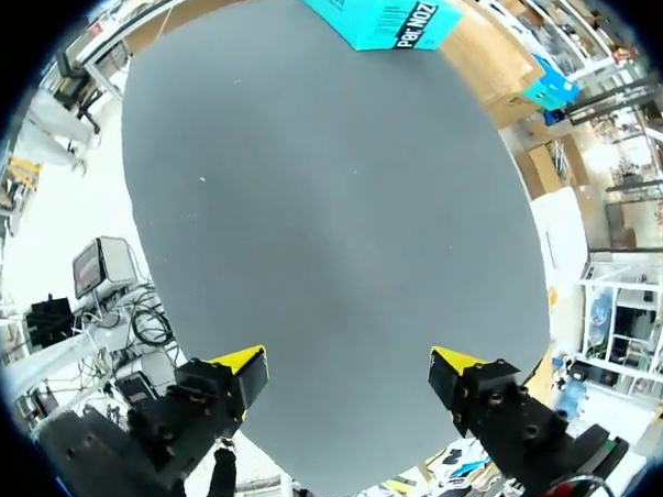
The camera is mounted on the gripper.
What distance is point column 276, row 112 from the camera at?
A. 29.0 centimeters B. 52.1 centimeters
A. 29.0 centimeters
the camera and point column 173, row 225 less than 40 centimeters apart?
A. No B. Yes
B. Yes
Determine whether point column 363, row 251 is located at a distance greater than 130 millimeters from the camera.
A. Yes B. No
A. Yes
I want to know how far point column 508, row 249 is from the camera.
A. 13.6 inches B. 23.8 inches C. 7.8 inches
A. 13.6 inches
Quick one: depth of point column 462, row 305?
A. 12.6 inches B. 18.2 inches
A. 12.6 inches
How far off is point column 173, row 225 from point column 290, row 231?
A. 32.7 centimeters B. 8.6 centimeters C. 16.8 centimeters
C. 16.8 centimeters
